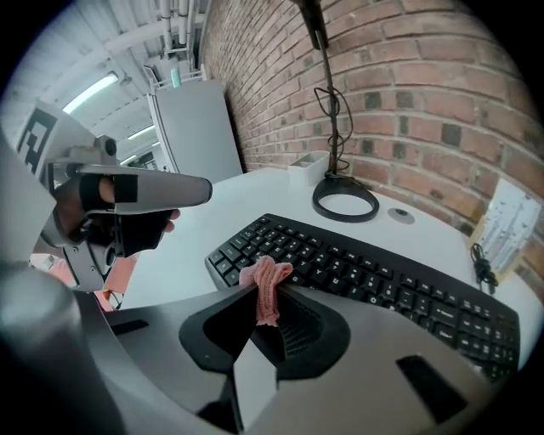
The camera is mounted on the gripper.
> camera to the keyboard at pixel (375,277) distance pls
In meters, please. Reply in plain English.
Its depth is about 0.099 m.
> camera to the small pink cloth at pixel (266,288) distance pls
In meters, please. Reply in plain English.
Its depth is about 0.099 m.
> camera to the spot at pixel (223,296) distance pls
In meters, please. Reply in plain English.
Its depth is about 0.078 m.
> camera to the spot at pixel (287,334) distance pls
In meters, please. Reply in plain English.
Its depth is about 0.083 m.
